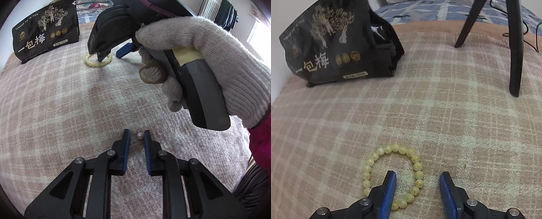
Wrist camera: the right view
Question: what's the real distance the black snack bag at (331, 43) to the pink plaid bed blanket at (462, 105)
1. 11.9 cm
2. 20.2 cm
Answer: 2

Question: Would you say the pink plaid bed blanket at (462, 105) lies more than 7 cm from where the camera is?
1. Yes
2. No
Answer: 1

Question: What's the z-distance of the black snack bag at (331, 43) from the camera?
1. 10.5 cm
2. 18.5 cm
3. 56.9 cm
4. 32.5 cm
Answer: 2

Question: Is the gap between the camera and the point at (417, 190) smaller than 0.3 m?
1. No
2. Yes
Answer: 2

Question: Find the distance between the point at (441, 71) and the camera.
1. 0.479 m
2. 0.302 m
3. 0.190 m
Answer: 3

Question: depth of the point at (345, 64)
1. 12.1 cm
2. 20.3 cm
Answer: 2

